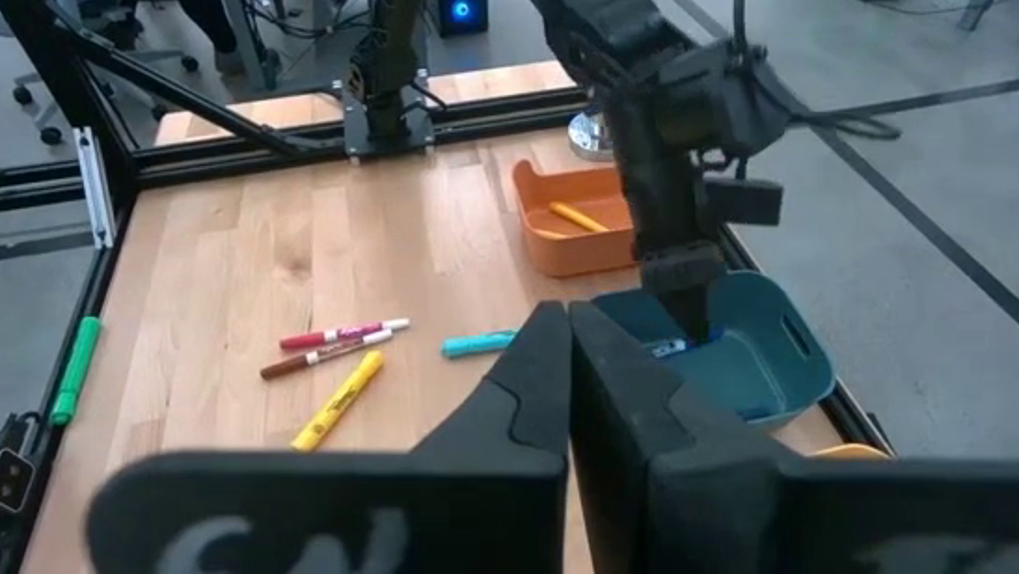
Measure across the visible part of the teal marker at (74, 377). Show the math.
Real span ~ 11.7 cm
Endpoints: (59, 424), (94, 318)
Span in pixels = sqrt((94 - 59)**2 + (424 - 318)**2) = 112 px
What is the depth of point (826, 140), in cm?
222.0
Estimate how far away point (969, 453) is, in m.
1.343
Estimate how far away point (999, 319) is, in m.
1.616
